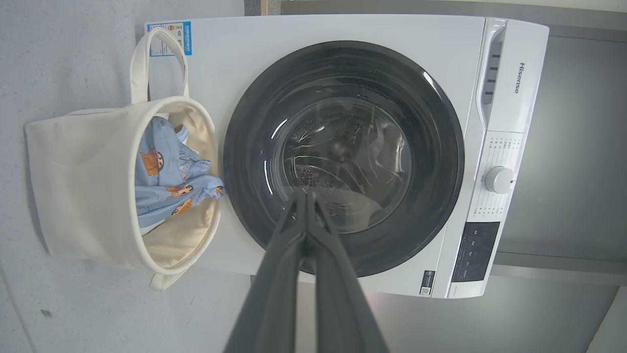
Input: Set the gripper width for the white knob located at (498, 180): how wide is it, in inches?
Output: 2.1 in
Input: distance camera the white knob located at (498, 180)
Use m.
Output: 0.470 m
